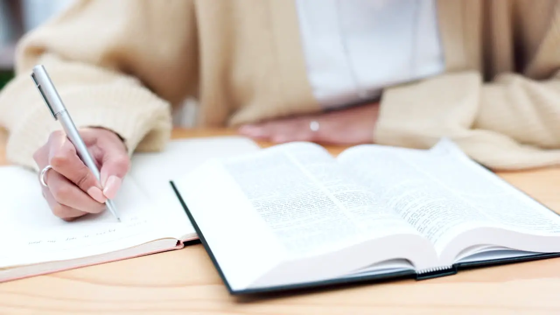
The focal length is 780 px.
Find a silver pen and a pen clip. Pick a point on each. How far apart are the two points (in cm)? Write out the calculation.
Silver pen: pixel (66, 123), depth ~ 57.3 cm
Pen clip: pixel (43, 96), depth ~ 57.0 cm
Gap across the image ~ 2.5 cm
Depth gap = 57.3 - 57.0 = 0.3 cm
Total distance = sqrt(gap across the image**2 + depth gap**2) = sqrt(2.5**2 + 0.3**2) = 2.5 cm
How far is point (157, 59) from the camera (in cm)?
83.0
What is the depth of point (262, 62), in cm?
83.4
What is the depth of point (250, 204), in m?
0.542
